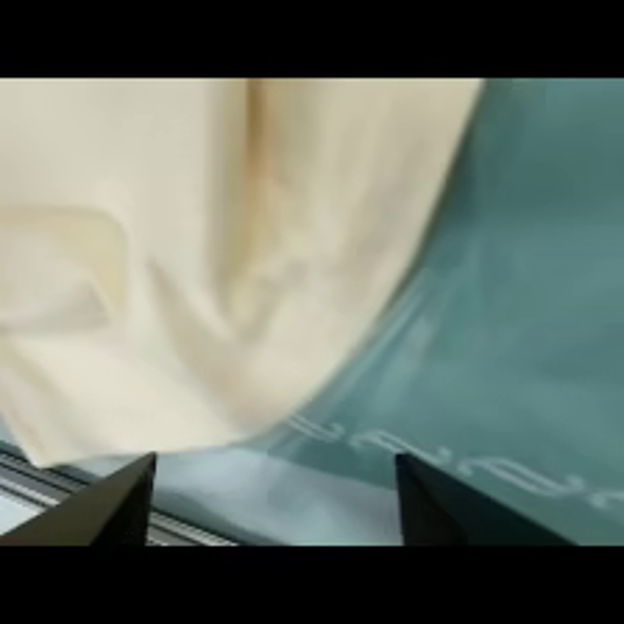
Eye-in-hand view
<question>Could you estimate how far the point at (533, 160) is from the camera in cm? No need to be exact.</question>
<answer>13 cm</answer>
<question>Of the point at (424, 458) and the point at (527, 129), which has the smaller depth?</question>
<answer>the point at (527, 129)</answer>
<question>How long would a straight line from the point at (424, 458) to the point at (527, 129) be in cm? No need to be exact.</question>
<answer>11 cm</answer>
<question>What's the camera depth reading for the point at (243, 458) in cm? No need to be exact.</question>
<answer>26 cm</answer>
